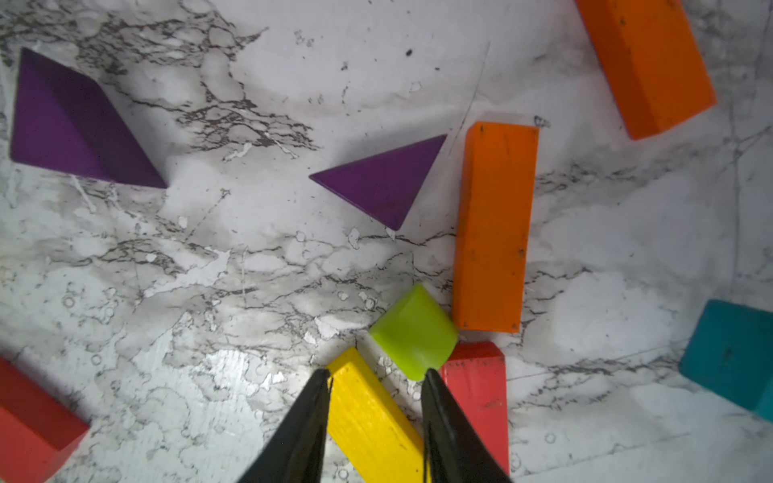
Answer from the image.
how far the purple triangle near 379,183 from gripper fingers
2.8 in from the fingertips.
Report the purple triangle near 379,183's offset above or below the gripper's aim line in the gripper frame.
Move the gripper 2.2 in up.
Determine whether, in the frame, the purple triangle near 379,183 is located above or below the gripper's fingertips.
In the frame, the purple triangle near 379,183 is above the gripper's fingertips.
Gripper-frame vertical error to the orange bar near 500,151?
Move 2.6 in up.
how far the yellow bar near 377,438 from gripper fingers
2.0 in from the fingertips.
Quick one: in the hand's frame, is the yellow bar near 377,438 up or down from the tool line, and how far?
You'd move 2.0 in down.
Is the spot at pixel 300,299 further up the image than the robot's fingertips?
Yes.
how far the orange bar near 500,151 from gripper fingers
4.1 in from the fingertips.
